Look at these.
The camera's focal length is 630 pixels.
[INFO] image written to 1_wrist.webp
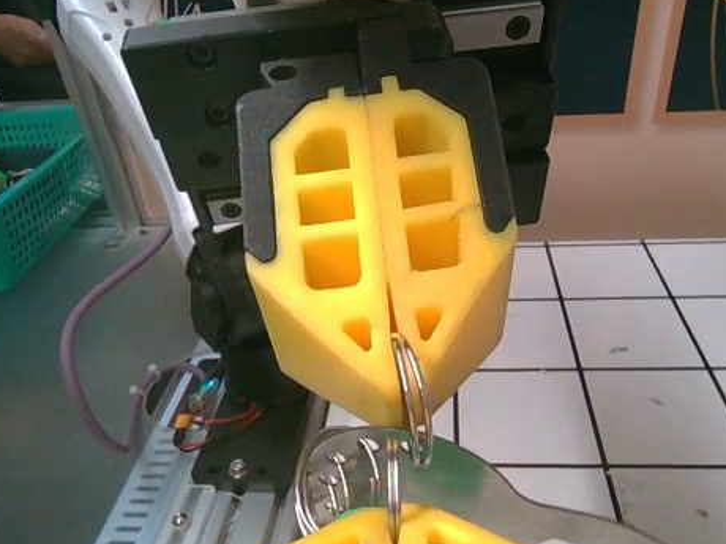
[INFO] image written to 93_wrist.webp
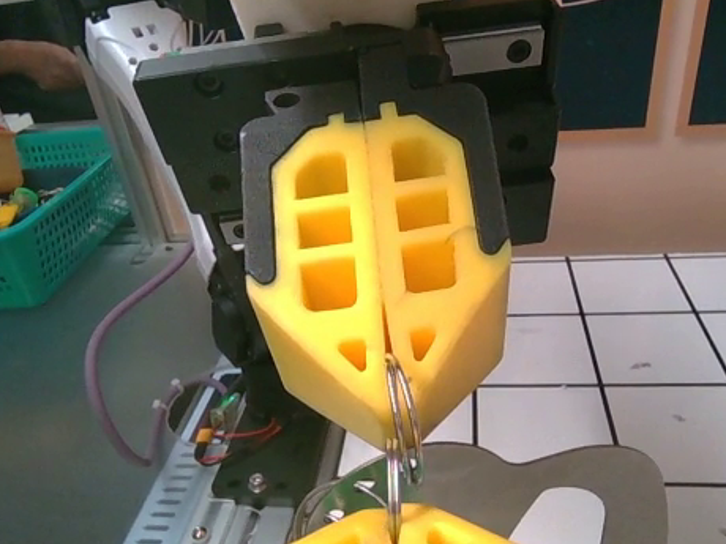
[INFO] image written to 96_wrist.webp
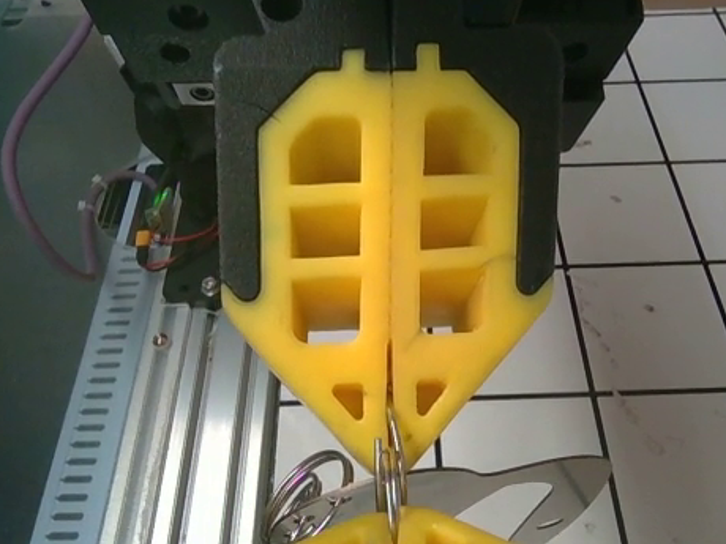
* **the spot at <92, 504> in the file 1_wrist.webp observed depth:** 421 mm
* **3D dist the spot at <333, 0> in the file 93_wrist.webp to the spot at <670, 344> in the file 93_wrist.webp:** 471 mm
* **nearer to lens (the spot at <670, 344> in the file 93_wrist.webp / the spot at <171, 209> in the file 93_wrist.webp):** The spot at <670, 344> in the file 93_wrist.webp
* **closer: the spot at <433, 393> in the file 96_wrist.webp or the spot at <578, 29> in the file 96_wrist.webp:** The spot at <433, 393> in the file 96_wrist.webp
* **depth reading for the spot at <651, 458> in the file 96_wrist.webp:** 357 mm
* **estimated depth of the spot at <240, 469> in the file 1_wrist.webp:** 422 mm
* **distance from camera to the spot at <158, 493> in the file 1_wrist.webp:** 424 mm
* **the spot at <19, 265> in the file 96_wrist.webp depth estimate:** 466 mm
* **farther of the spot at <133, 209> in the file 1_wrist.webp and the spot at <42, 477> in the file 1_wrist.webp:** The spot at <133, 209> in the file 1_wrist.webp
